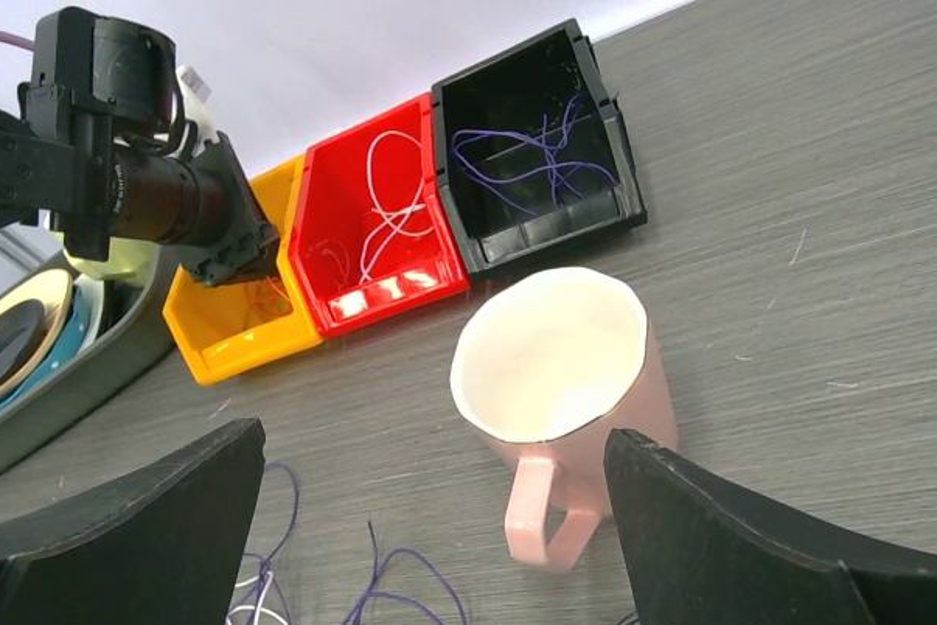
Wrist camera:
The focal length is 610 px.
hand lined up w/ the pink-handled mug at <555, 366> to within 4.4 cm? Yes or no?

No.

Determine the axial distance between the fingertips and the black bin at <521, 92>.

39.6 cm.

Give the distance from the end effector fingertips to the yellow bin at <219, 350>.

37.2 cm.

